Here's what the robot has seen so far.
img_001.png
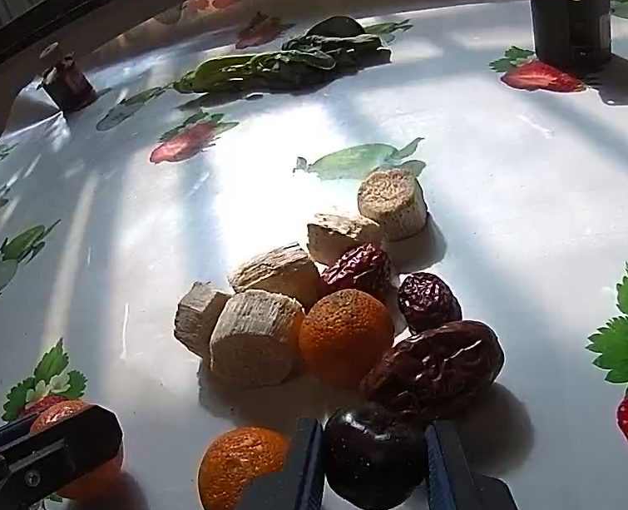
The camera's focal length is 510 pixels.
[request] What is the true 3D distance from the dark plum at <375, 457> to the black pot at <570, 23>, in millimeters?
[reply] ~305 mm
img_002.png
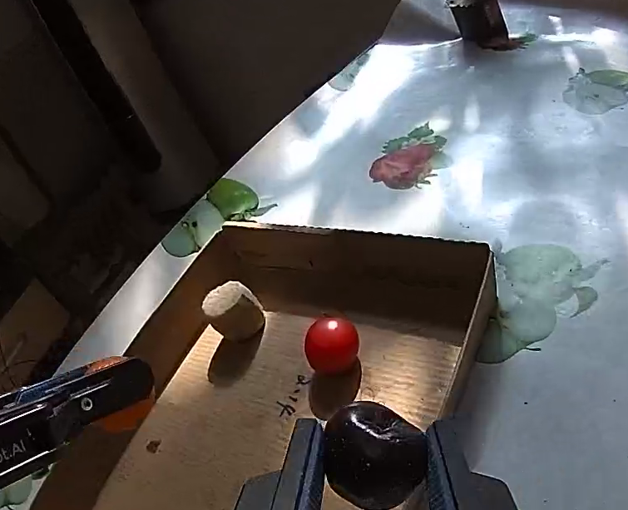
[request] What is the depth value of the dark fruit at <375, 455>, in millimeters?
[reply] ~109 mm
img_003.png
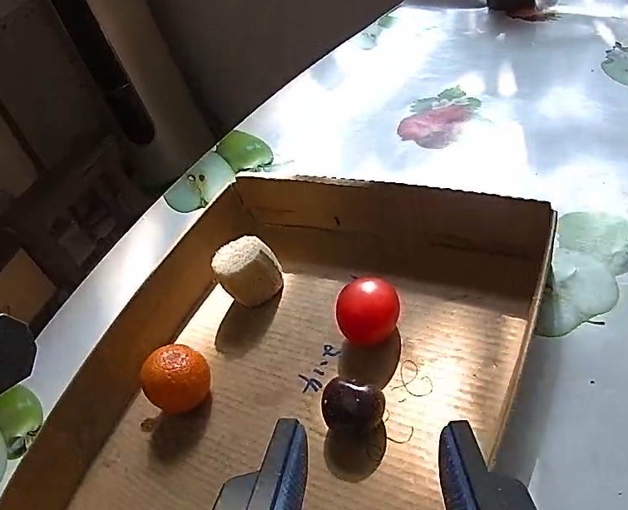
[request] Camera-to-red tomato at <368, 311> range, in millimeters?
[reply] ~224 mm
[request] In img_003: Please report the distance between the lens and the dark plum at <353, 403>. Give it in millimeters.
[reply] ~197 mm
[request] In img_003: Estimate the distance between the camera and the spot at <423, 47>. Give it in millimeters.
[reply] ~473 mm
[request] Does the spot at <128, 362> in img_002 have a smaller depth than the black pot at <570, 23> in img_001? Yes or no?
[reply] yes
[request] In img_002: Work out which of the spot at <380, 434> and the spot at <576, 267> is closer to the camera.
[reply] the spot at <380, 434>
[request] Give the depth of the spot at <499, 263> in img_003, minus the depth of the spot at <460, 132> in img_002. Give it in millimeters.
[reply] -162 mm
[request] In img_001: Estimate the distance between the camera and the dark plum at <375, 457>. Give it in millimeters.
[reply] ~106 mm
